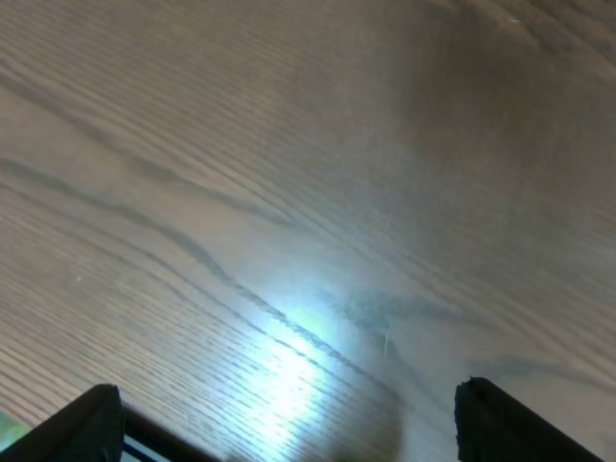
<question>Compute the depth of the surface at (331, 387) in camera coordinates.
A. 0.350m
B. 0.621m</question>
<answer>A. 0.350m</answer>
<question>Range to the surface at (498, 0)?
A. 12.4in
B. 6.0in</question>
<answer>A. 12.4in</answer>
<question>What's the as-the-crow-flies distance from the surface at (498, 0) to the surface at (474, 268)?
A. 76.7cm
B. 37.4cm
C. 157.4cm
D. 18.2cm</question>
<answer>D. 18.2cm</answer>
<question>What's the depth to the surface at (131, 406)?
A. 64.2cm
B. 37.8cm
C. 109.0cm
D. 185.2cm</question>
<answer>B. 37.8cm</answer>
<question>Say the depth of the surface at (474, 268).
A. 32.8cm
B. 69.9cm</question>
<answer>A. 32.8cm</answer>
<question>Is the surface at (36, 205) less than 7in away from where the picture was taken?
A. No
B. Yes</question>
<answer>A. No</answer>
